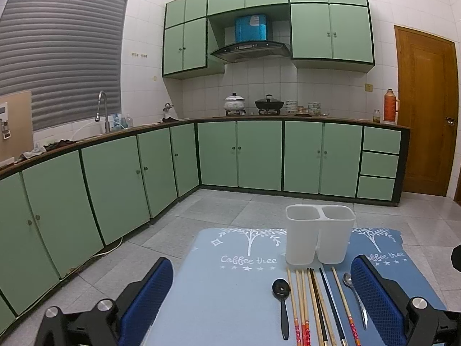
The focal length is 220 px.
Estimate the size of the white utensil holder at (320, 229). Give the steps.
Real size ~ 13.6 cm
Opposite edges: (320, 204), (320, 262)
Apparent size = 262 - 204 = 58 px
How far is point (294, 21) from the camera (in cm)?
161.7
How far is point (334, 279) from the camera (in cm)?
43.6
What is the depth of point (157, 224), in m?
1.672
